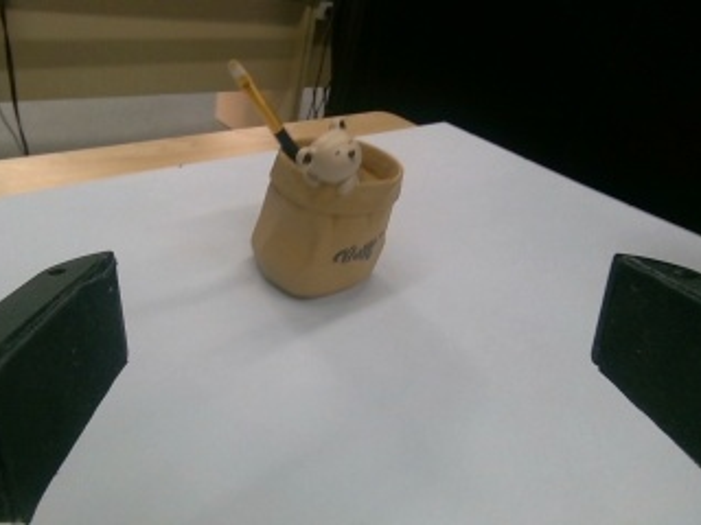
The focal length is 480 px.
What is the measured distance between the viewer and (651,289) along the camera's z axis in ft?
0.280

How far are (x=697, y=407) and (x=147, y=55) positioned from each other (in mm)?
1720

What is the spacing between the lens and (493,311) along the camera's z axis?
32.4 cm

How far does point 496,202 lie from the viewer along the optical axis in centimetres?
47.4

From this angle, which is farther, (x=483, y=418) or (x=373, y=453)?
(x=483, y=418)

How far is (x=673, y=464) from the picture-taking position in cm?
25.0

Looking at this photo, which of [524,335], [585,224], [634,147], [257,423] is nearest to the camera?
[257,423]

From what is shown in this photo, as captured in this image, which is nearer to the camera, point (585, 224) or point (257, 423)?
point (257, 423)

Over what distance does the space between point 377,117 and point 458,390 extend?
51.1cm

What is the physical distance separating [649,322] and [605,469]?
0.190 m

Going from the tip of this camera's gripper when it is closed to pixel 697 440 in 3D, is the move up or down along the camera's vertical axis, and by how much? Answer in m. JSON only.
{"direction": "down", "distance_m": 0.020}

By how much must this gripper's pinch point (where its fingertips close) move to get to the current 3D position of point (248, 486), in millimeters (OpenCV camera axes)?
(-40, 82, 72)

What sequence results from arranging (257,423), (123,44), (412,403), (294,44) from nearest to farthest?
(257,423)
(412,403)
(123,44)
(294,44)

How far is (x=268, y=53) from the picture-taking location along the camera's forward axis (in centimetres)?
179.3

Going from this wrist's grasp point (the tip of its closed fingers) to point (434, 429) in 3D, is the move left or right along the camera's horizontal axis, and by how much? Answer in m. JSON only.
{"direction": "right", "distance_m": 0.040}

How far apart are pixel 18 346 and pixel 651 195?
1.265 meters

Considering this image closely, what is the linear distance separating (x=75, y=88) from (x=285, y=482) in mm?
1567

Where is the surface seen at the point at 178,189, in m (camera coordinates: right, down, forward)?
(-0.136, -0.058, 0.364)

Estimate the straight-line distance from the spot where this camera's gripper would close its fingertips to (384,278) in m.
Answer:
0.214

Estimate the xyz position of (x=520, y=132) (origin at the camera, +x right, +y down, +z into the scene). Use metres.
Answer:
(0.433, -0.336, 1.263)

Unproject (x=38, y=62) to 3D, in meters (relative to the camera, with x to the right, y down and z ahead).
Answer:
(-0.887, -0.571, 1.268)

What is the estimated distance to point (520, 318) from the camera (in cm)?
32.4

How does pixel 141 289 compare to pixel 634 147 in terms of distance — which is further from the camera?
pixel 634 147

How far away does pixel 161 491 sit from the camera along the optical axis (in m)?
0.175

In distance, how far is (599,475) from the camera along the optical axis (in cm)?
23.3

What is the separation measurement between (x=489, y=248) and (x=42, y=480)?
368 millimetres

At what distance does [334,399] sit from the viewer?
0.761 ft
